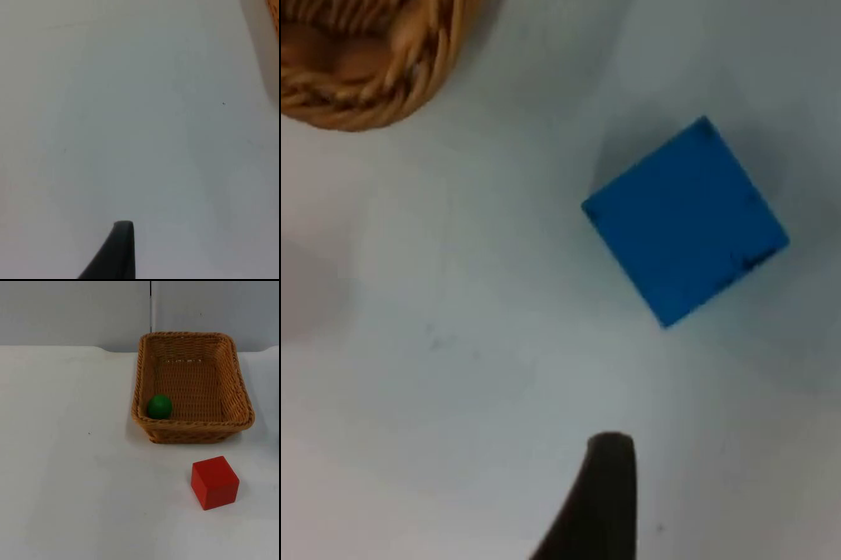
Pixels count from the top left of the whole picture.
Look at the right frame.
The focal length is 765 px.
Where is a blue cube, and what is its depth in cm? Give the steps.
Location: (687, 221)
Endpoints: (622, 266), (748, 179)
Size in pixels = sqrt((748 - 622)**2 + (266 - 179)**2) = 153 px
Real size ~ 5.0 cm
Depth = focal length * real size / size in pixels = 765 * 5.0 / 153 = 25.0 cm
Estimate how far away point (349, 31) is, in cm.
28.5
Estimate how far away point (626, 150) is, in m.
0.300
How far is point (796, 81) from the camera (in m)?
0.298
